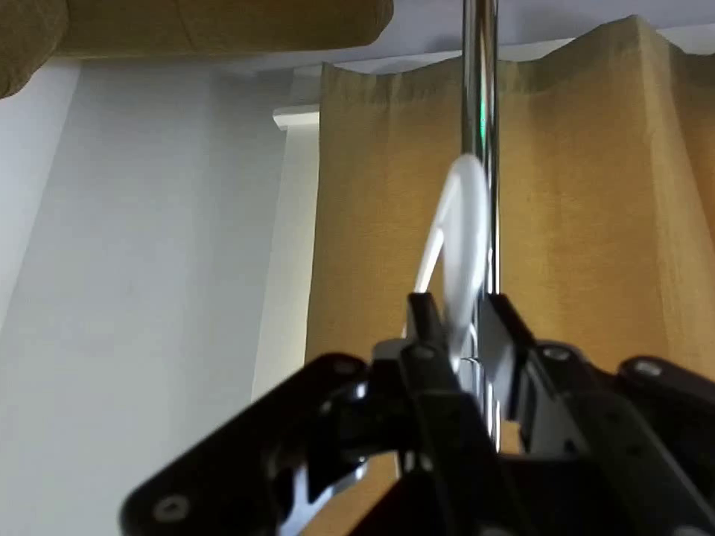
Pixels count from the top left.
Between the point at [307, 221] and the point at [290, 388], the one more in the foreground is the point at [290, 388].
From the viewpoint of this photo, the point at [330, 156] is 113 centimeters away.
Measured from the camera, the point at [106, 83] is 151 centimeters away.
The point at [220, 252] lies at roughly 125 centimeters from the camera.
Of the pair the point at [310, 83] and the point at [215, 27], the one farther out is the point at [310, 83].
The distance separating the point at [310, 83] and the point at [307, 221] is roughly 36 centimeters.
A straight line from the point at [215, 27] to the point at [106, 83] would be 62 centimeters long.
The straight-line distance between the point at [220, 252] and the point at [290, 388] is 118 centimeters.
